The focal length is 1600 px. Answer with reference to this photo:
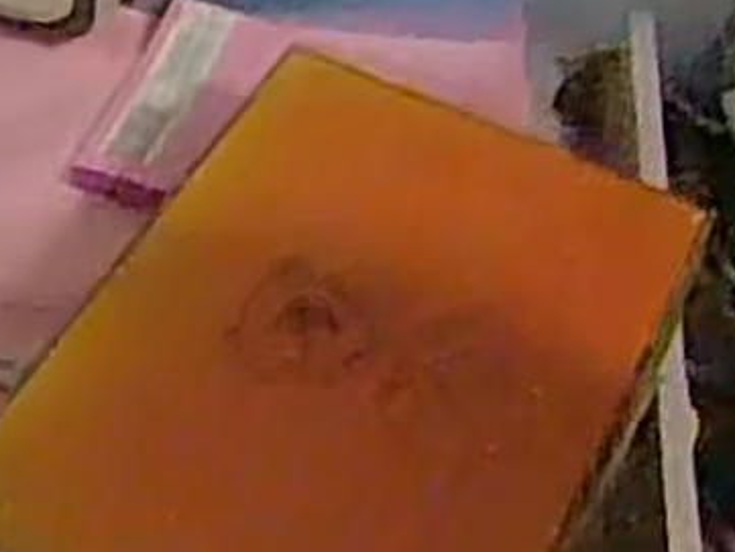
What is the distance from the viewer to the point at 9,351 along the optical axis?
716mm

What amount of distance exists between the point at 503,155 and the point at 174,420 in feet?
0.610

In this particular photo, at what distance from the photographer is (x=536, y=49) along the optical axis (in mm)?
904

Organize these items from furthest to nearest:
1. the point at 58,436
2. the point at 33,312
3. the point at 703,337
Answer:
the point at 703,337
the point at 33,312
the point at 58,436

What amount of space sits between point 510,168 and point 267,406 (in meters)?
0.151

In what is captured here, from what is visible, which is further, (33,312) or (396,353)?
(33,312)

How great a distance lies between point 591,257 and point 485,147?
0.220ft

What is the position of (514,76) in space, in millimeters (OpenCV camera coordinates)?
(82, -112, 905)

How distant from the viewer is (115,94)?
81.1cm

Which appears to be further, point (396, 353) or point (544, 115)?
point (544, 115)

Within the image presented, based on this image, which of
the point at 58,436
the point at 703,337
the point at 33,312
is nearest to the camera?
the point at 58,436

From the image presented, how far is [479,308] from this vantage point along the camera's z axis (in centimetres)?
65.0

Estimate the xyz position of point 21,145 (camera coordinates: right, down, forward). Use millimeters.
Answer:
(-170, -64, 781)

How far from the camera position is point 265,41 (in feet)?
2.733

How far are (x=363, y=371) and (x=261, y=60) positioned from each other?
246 millimetres

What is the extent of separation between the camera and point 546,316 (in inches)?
25.58

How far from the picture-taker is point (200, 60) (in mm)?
817

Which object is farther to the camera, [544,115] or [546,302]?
[544,115]

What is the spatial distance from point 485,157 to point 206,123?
17.1cm

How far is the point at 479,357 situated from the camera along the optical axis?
25.25 inches

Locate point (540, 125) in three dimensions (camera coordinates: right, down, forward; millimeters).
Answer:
(100, -87, 926)

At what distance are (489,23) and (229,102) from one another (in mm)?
169

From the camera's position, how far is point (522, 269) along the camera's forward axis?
657mm
